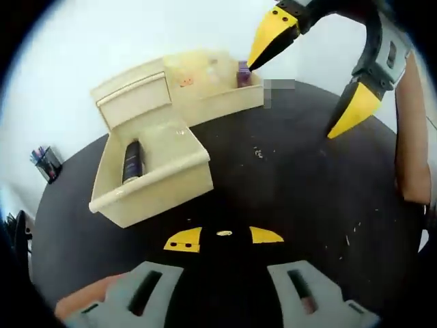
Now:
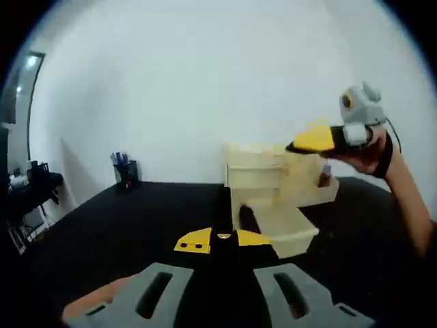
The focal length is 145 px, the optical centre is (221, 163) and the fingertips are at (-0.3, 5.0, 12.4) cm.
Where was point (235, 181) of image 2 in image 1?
[112, 116]
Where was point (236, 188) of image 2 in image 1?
[116, 124]
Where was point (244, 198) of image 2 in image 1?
[131, 132]
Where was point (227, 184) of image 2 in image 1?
[107, 124]
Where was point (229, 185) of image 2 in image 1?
[109, 124]
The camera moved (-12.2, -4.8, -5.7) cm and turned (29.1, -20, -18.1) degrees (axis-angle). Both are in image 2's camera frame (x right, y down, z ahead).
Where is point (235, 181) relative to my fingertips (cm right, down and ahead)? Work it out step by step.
In image 1: (112, 116)
Lens distortion: too large to triangulate
Depth ≈ 32.0 cm
Right of the camera = (x - centre x) * depth / focal length = (235 - 221) * 32.0 / 145 = 3.1 cm
Down from the camera = (y - centre y) * depth / focal length = (181 - 163) * 32.0 / 145 = 4.0 cm
From the fingertips = (right, down, depth) - fingertips = (3.1, 4.0, 32.0) - (-0.3, 5.0, 12.4) = (3.4, -1.0, 19.6) cm
Between the fingers? no
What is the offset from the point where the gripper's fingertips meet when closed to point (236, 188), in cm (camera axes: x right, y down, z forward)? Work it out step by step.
In image 1: (116, 124)
Lens distortion: too large to triangulate
Depth ≈ 32.4 cm
Right of the camera = (x - centre x) * depth / focal length = (236 - 221) * 32.4 / 145 = 3.4 cm
Down from the camera = (y - centre y) * depth / focal length = (188 - 163) * 32.4 / 145 = 5.6 cm
From the fingertips = (right, down, depth) - fingertips = (3.4, 5.6, 32.4) - (-0.3, 5.0, 12.4) = (3.7, 0.6, 20.0) cm
Between the fingers? no
